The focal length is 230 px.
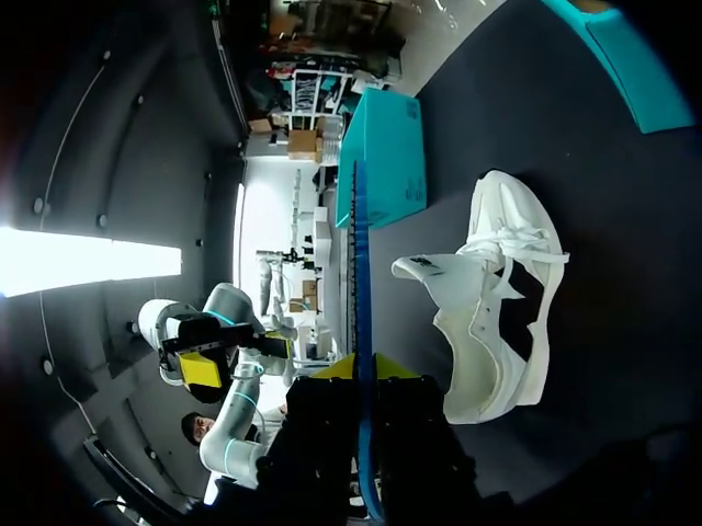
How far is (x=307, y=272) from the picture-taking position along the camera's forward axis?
4.421m

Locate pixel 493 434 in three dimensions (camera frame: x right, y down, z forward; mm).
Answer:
(189, 246, 239)

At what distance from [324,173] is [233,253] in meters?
2.528

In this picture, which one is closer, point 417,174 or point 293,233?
point 417,174

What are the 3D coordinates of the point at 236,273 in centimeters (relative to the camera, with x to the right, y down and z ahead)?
(-270.8, 7.0, 427.2)

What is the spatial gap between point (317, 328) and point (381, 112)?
4326mm

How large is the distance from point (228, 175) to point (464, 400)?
5.469 meters

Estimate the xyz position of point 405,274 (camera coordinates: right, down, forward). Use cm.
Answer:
(3.4, 0.4, 20.1)

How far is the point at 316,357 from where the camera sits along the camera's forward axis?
174.68 inches

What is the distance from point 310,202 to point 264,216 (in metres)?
1.021

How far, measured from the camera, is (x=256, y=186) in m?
4.334

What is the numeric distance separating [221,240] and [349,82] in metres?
3.885

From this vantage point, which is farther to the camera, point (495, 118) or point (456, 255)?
point (495, 118)

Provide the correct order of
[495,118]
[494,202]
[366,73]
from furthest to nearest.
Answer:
[366,73] > [495,118] > [494,202]

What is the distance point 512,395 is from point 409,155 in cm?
46.7

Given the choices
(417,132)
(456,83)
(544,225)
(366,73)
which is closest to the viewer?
(544,225)

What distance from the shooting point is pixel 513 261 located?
0.181 m

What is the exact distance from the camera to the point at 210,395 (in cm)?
20.2

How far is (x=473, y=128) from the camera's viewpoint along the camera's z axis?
0.300 m

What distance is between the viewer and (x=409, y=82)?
2.015 m

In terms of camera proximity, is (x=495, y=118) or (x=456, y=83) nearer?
(x=495, y=118)

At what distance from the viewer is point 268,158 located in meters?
4.328

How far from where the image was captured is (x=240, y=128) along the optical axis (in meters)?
3.791
